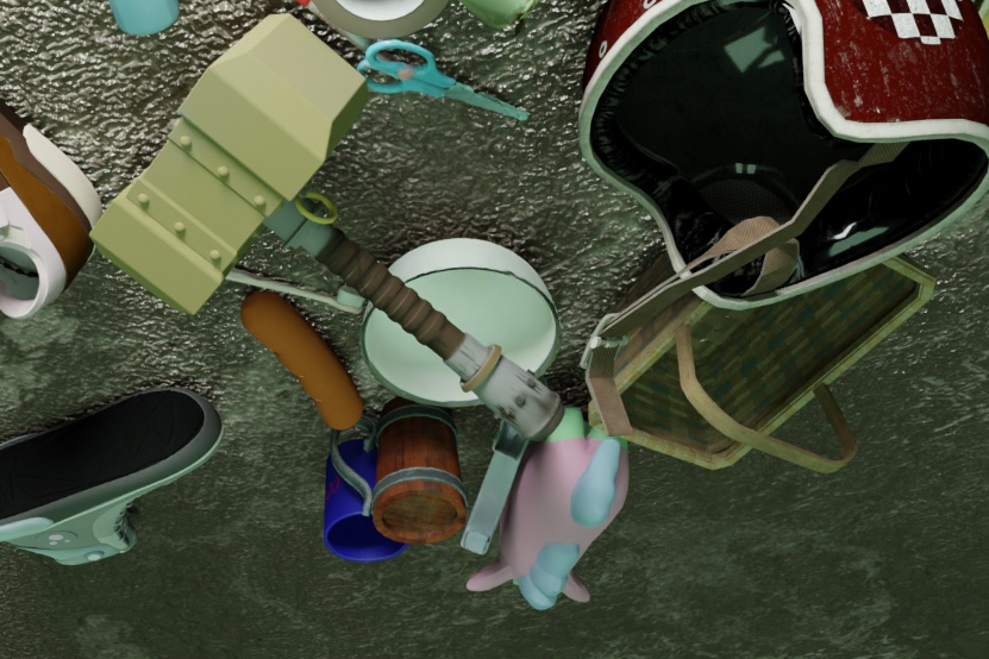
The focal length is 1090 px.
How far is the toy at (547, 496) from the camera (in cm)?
96.6
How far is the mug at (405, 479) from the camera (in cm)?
95.2
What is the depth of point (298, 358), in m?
0.888
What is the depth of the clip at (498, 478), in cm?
90.7
